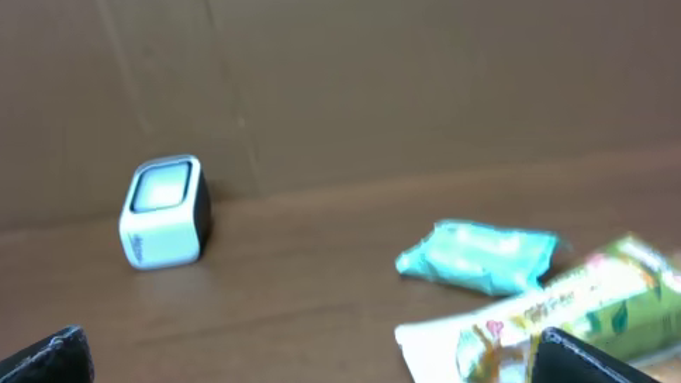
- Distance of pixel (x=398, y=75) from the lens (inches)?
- about 22.7 inches
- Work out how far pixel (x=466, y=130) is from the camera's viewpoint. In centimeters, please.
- about 60.0 centimeters
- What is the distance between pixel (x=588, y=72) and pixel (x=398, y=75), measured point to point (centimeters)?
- about 22.3 centimeters
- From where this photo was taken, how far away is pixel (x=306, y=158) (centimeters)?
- about 63.1 centimeters
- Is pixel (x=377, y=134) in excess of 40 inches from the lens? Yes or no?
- no
